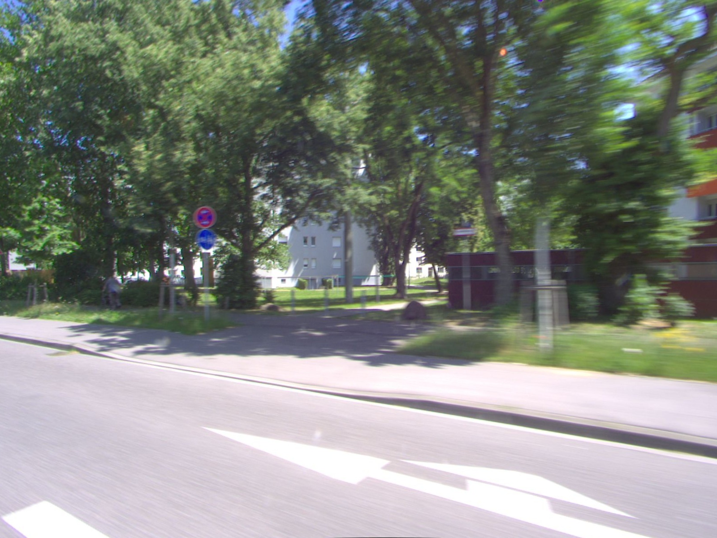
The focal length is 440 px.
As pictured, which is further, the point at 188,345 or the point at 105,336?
the point at 105,336

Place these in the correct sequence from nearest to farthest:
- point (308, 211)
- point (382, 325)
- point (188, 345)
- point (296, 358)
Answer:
point (296, 358) < point (188, 345) < point (382, 325) < point (308, 211)

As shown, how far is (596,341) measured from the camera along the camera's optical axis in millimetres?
7316

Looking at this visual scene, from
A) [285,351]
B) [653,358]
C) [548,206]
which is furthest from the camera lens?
[285,351]

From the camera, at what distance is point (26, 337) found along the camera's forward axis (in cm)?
1183

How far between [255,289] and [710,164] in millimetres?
17325

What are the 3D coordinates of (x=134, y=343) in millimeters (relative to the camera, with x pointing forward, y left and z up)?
(10646, 5262, -1687)

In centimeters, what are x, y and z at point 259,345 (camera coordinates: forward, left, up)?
(992, 220, -165)

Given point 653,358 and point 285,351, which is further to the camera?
point 285,351

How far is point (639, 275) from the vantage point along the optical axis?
11.8 metres

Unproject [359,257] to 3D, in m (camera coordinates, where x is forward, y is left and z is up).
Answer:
(57.61, -0.17, 1.47)

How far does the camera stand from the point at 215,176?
1663 cm

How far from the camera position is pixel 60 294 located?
27.2 metres

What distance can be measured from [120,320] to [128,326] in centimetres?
81

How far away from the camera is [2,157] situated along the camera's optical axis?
23.6 metres

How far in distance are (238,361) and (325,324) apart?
4975 mm

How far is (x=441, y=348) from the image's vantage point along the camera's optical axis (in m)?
8.04

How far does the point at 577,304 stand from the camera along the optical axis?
11015 millimetres

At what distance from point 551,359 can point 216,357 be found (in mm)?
6207

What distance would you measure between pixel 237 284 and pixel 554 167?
15.4 m

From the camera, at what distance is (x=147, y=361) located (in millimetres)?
8839

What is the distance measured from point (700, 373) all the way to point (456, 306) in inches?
463

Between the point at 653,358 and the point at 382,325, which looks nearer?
the point at 653,358
